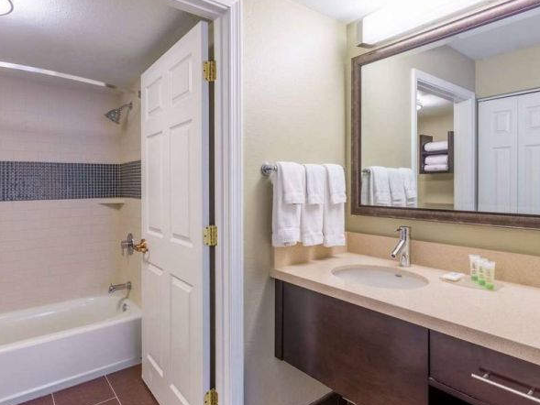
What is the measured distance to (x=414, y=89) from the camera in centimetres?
162

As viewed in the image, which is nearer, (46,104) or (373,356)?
(373,356)

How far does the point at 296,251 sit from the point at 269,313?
0.32 meters

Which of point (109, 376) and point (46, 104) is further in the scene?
point (46, 104)

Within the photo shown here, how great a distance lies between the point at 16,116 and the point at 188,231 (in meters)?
2.13

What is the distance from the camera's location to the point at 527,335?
0.81 meters

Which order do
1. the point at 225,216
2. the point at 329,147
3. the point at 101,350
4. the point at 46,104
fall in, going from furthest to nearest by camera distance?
the point at 46,104 → the point at 101,350 → the point at 329,147 → the point at 225,216

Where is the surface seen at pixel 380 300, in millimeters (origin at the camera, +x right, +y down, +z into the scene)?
(368, 323, 1082)

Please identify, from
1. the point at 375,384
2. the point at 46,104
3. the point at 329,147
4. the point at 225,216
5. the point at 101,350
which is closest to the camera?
the point at 375,384

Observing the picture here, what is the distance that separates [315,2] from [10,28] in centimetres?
169

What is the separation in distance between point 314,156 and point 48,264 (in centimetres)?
248

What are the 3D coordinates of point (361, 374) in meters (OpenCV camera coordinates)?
(0.33, 0.62, 1.18)

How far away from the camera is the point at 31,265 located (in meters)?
2.74

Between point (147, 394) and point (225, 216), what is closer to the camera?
point (225, 216)

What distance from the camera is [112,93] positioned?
119 inches

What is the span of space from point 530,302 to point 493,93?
82 cm

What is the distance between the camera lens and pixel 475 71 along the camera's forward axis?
54.1 inches

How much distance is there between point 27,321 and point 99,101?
1.92 m

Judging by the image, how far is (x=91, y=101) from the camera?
296 cm

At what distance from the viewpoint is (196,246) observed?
149 cm

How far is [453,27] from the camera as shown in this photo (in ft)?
4.64

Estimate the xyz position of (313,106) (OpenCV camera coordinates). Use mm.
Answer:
(226, -499, 1707)

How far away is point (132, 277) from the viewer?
2831 millimetres
